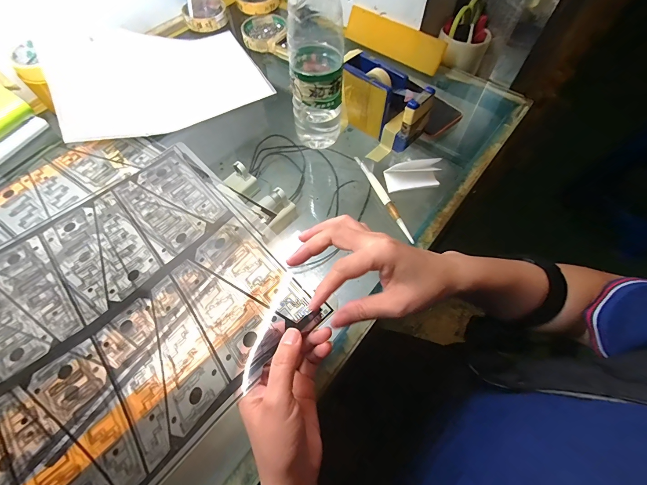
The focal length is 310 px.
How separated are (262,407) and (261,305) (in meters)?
0.085

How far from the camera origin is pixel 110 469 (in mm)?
265

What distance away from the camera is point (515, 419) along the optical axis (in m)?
0.243

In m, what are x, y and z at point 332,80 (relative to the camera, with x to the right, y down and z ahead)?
(0.010, -0.186, 0.355)

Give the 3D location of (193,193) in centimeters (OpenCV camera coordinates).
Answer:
(-16.9, -6.4, 40.3)

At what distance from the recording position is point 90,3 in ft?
1.701

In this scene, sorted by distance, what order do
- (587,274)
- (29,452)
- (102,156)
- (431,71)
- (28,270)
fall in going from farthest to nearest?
1. (431,71)
2. (102,156)
3. (28,270)
4. (587,274)
5. (29,452)

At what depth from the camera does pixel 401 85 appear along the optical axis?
1.316 ft

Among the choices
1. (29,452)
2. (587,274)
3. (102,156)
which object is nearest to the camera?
(29,452)

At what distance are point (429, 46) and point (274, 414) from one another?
1.857ft

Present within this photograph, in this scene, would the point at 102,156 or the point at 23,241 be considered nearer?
the point at 23,241

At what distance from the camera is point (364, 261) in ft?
0.831

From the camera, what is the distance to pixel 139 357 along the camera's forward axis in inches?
12.26

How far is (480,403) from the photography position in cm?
29.5

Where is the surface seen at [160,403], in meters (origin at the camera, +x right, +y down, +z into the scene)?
(-0.147, 0.145, 0.279)

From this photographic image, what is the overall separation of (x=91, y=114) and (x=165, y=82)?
0.429 feet

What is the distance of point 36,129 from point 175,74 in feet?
0.748

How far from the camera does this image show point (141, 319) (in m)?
0.331

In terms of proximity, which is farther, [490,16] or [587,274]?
[490,16]

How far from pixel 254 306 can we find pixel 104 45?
0.507 m

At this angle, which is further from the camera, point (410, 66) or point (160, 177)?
point (410, 66)

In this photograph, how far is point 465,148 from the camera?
0.648 metres

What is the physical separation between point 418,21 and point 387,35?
5.4 centimetres
